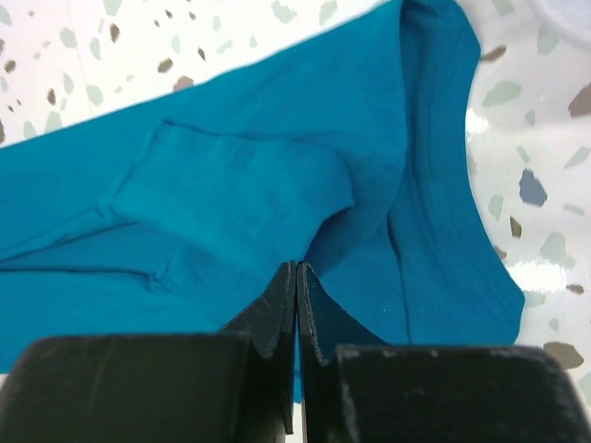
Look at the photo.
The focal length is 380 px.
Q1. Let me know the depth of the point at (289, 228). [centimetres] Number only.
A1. 22.7

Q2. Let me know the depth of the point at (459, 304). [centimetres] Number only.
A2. 22.4

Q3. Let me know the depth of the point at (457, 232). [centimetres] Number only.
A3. 22.2

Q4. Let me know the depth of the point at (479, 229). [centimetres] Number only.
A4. 21.8

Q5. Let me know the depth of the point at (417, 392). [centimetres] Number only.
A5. 3.0

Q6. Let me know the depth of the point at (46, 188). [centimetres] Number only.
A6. 32.2

